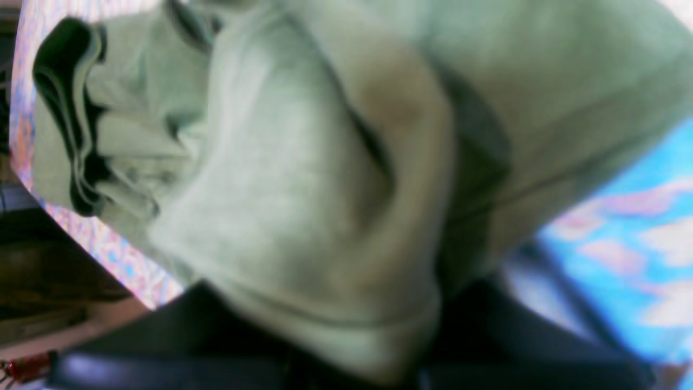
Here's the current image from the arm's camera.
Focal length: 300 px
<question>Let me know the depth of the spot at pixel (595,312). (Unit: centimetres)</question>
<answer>8.2 centimetres</answer>
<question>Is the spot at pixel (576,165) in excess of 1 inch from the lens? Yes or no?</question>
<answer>yes</answer>
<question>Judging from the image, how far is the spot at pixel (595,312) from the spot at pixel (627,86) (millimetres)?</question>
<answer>60 millimetres</answer>
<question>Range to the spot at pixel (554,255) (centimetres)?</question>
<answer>8.2 centimetres</answer>
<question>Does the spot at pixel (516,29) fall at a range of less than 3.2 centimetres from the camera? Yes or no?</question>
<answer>no</answer>
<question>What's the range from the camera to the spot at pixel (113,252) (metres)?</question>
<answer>0.288 metres</answer>
